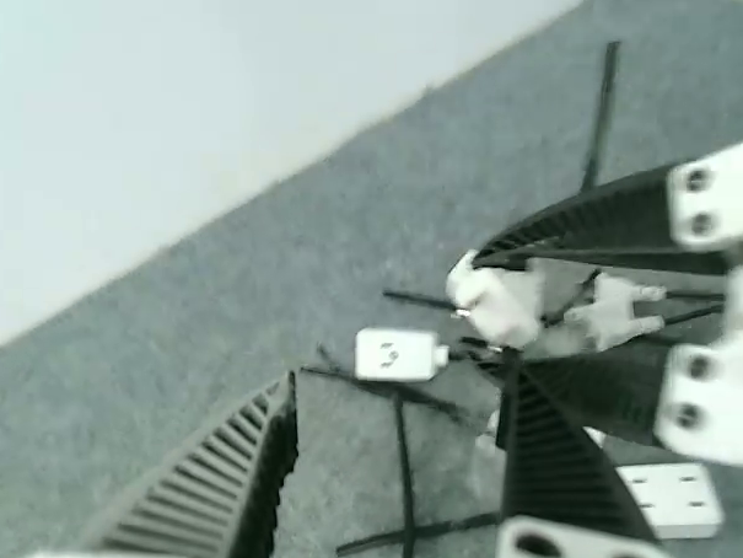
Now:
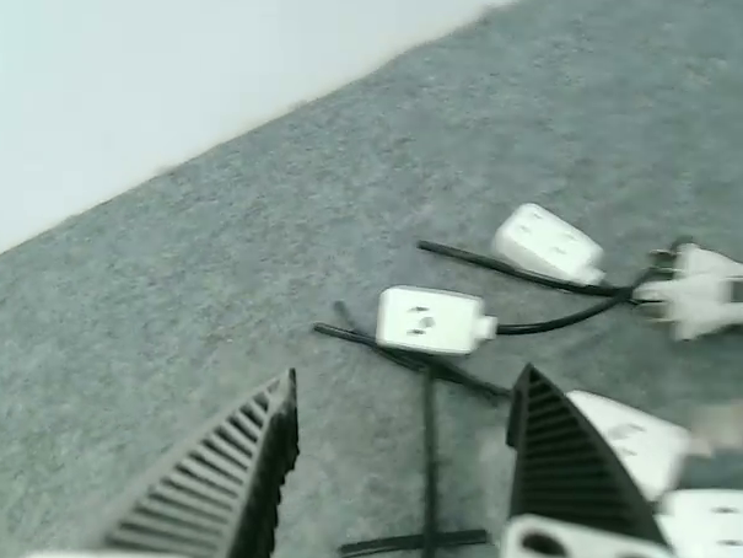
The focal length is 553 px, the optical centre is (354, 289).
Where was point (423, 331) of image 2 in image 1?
[391, 363]
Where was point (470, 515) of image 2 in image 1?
[442, 510]
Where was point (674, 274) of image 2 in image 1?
[594, 299]
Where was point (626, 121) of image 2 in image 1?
[547, 177]
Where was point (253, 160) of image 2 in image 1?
[239, 233]
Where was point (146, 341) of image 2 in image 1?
[161, 395]
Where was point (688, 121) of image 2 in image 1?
[596, 173]
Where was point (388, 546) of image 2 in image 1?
[376, 542]
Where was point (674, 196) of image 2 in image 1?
hidden
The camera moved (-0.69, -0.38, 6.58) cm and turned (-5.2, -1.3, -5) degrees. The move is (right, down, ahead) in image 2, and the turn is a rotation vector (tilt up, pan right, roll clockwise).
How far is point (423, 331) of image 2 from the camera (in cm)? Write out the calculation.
In image 1: (391, 363)
Lens distortion: small
Without the rotation = (391, 363) rotated by (5.2, 1.3, 5) degrees = (399, 316)
Disparity in x = 399 - 423 = -24 px
Pixels from centre = 399 - 354 = 45 px
Depth = (focal length × move right - pixels from centre × move ahead) / disparity = (553 × (-0.69) - 45 × 6.58) / (-24) = (-381.57 - 296.1) / (-24) = -677.67 / (-24) = 28.2 cm
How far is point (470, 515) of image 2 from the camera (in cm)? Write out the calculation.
In image 1: (442, 510)
Lens distortion: small
Without the rotation = (442, 510) rotated by (5.2, 1.3, 5) degrees = (435, 461)
Disparity in y = 461 - 515 = -54 px
Pixels from centre = 461 - 289 = 172 px
Depth = (focal length × move down - pixels from centre × move ahead) / disparity = (553 × (-0.38) - 172 × 6.58) / (-54) = (-210.14 - 1131.76) / (-54) = -1341.9 / (-54) = 24.9 cm
